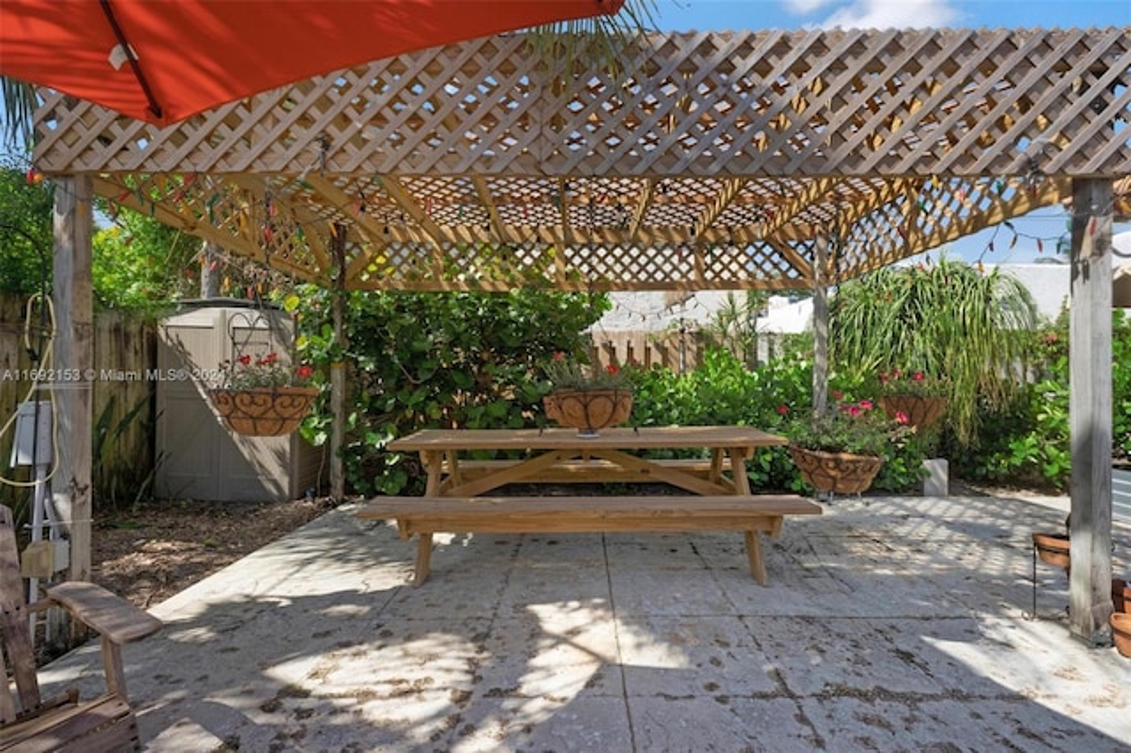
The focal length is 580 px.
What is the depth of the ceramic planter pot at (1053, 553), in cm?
255.5
